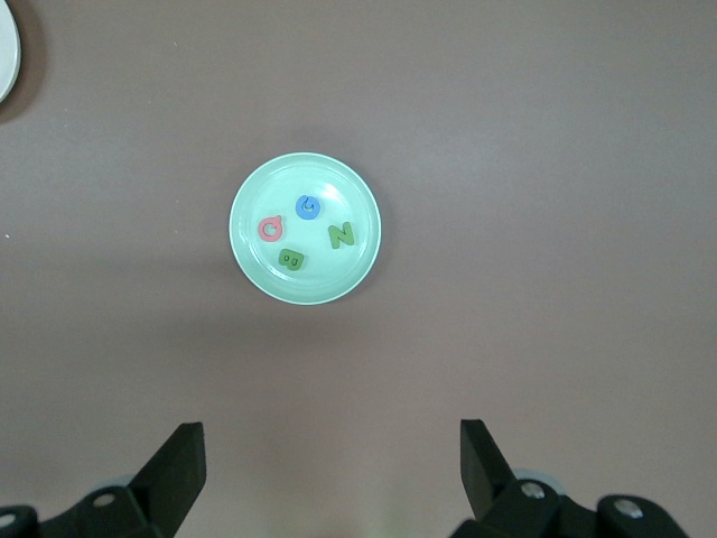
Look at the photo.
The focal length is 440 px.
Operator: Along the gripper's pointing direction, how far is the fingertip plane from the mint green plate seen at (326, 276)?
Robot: 43.1 cm
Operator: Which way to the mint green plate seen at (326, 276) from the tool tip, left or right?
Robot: left
